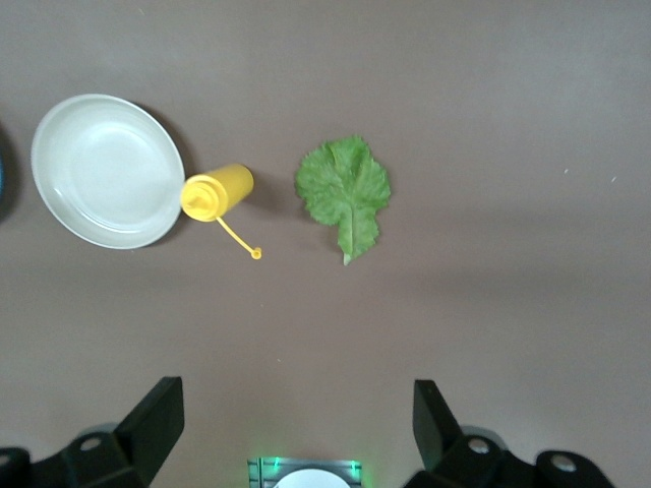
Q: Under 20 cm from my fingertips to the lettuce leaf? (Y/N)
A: N.
